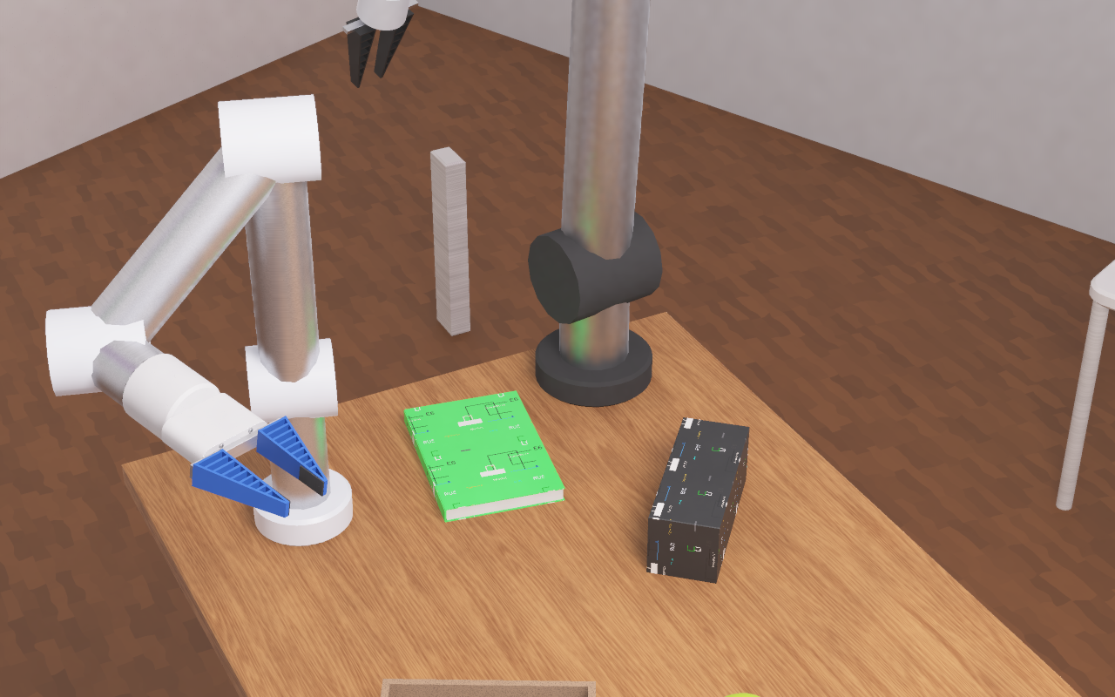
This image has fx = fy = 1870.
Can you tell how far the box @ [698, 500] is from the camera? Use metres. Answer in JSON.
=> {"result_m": 1.93}
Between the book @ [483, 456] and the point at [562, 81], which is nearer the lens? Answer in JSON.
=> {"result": "book @ [483, 456]"}
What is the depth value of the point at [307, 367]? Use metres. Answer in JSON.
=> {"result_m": 1.88}
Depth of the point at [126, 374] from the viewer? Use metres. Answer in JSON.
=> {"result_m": 1.68}
